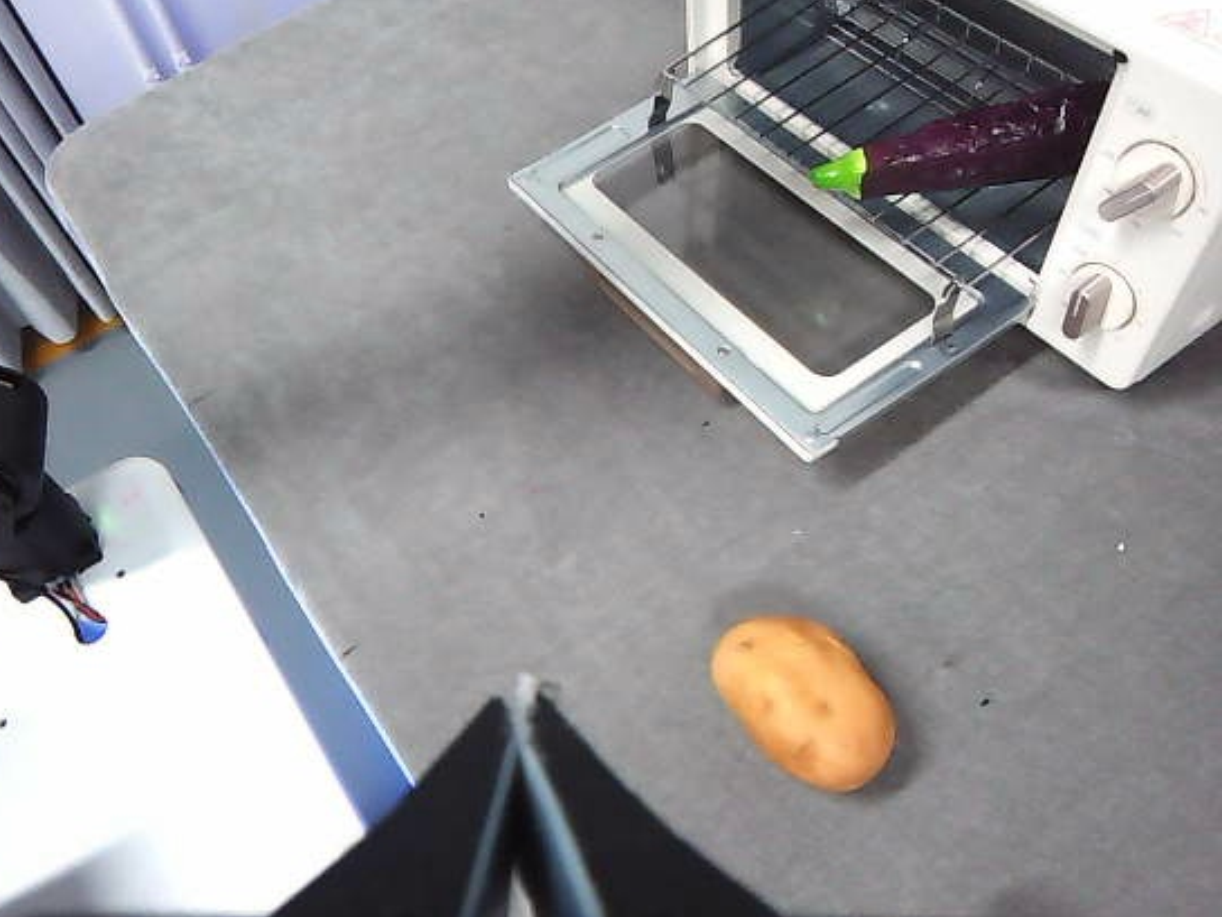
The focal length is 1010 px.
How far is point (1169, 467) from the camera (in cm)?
54.1
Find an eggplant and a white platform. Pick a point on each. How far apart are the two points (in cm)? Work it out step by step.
Eggplant: pixel (965, 144), depth ≈ 52.7 cm
White platform: pixel (59, 756), depth ≈ 54.7 cm
Gap in the image plane ≈ 57.7 cm
Depth gap = 54.7 - 52.7 = 2.0 cm
Total distance = √(gap in the image plane² + depth gap²) = √(57.7² + 2.0²) = 57.7 cm
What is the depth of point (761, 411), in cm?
54.9
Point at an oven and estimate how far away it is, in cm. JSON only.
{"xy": [1133, 126], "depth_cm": 43.8}
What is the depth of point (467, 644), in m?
0.550
